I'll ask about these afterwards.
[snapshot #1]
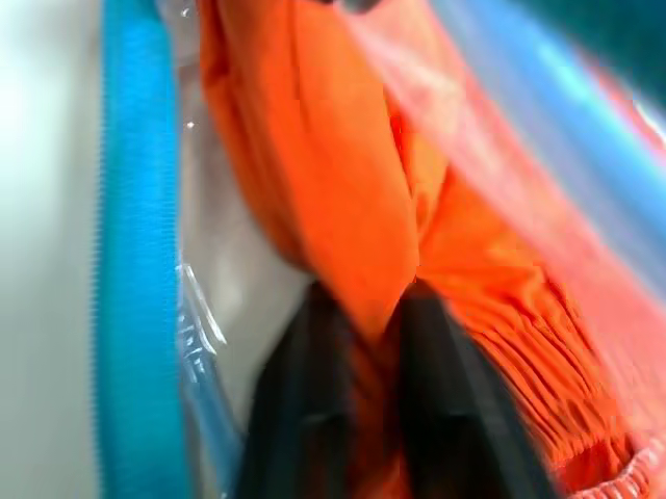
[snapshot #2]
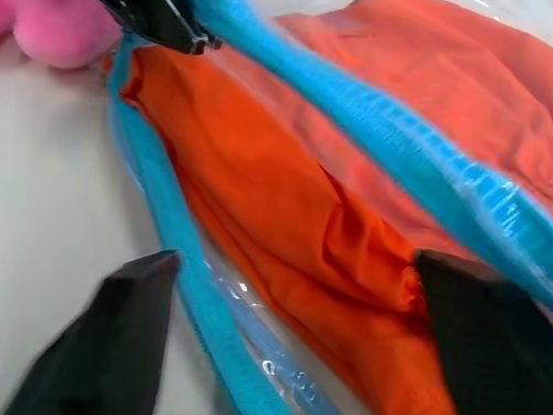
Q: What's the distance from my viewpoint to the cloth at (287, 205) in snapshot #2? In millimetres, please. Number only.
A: 130
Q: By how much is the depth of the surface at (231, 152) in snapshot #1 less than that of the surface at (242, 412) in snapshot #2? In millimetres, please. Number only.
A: 22
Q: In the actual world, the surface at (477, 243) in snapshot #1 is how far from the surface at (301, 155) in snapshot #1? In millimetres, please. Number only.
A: 49
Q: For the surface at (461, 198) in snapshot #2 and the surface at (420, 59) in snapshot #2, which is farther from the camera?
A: surface at (420, 59) in snapshot #2
